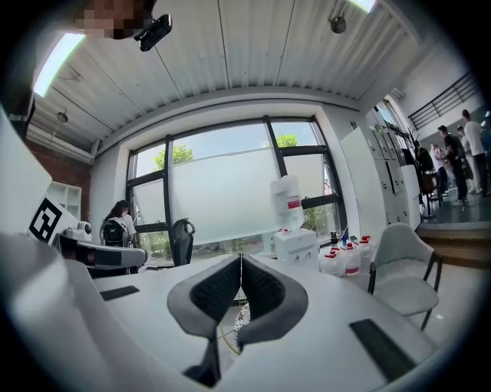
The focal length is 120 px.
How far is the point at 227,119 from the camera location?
161.8cm

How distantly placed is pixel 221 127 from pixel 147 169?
1449mm

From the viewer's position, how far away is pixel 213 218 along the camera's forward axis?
1.54m

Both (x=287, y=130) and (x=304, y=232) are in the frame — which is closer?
(x=304, y=232)

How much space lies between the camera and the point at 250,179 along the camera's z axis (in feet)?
5.24

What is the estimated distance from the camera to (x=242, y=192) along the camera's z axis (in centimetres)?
157.7

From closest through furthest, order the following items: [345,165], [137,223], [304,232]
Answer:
[304,232], [345,165], [137,223]

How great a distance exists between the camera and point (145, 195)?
1589 millimetres

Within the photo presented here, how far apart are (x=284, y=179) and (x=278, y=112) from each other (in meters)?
1.41

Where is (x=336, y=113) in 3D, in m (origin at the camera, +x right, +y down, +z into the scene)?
(1.577, -1.466, 1.398)

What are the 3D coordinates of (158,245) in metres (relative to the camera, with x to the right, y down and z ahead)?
(-1.309, 0.720, 1.463)

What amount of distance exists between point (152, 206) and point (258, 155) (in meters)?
1.84

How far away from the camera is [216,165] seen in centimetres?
161.8

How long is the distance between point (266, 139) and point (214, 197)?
3.903ft

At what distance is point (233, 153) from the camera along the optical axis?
5.372 feet

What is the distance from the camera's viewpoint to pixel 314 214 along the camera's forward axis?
1.60m

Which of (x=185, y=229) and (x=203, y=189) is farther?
(x=203, y=189)
